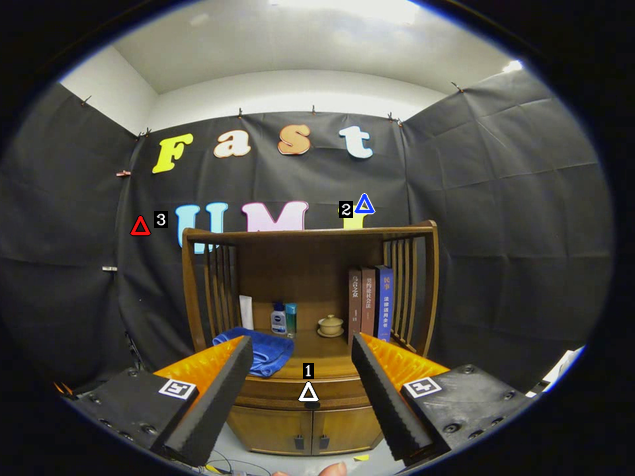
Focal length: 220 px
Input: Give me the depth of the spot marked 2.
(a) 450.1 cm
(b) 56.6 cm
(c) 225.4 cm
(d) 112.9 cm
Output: (d)
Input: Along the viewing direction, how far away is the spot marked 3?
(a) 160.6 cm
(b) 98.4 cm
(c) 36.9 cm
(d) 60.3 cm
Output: (b)
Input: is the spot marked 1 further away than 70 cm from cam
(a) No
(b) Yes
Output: (a)
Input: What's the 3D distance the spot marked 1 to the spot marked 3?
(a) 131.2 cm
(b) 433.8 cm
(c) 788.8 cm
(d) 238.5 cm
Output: (a)
